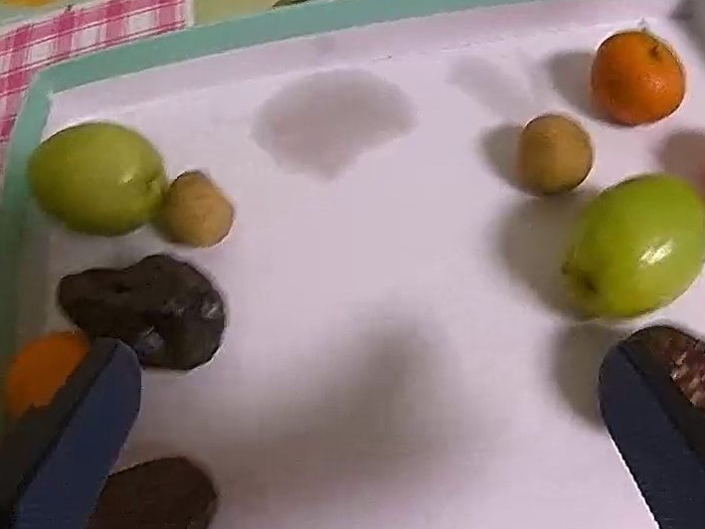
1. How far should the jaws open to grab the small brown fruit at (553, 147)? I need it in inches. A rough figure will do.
1 inch.
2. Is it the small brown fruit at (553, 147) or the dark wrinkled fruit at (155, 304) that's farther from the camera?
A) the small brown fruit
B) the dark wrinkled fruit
A) the small brown fruit
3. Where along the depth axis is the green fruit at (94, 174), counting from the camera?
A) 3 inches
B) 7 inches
B) 7 inches
